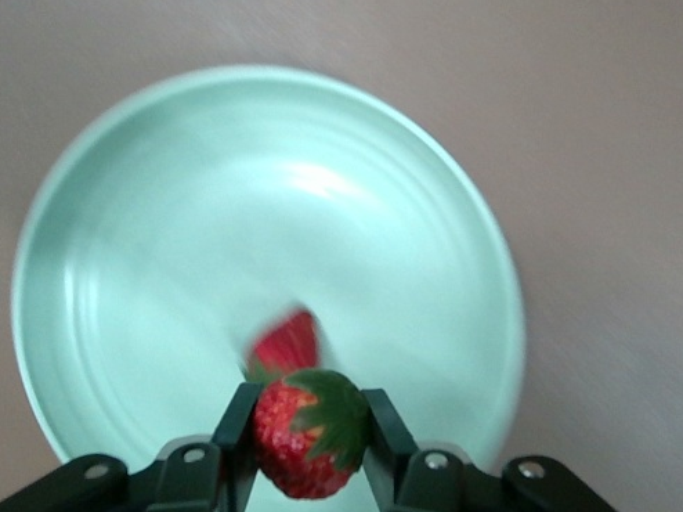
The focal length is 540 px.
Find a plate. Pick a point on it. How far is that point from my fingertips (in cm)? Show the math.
Where the fingertips would meet: pixel (315, 435), depth ≈ 16.4 cm
Plate: pixel (238, 193), depth ≈ 22.3 cm
Ahead = object depth − fingertip depth = 22.3 − 16.4 = 5.9 cm
Right of the fingertips ≈ -3.5 cm
Down from the fingertips ≈ -7.9 cm
Total distance = √(ahead² + right² + down²) = √(5.9² + (-3.5)² + (-7.9)²) = 10.5 cm
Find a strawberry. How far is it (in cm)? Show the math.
Pixel: (311, 431)
Opposite edges: (311, 368), (311, 498)
Size in the image = 498 − 368 = 130 px
True size ≈ 3.2 cm
Distance from the camera = focal length × true size ÷ size in the image = 540 × 3.2 ÷ 130 = 13.3 cm
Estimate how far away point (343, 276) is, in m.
0.22
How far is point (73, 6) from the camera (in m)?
0.23
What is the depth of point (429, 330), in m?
0.22
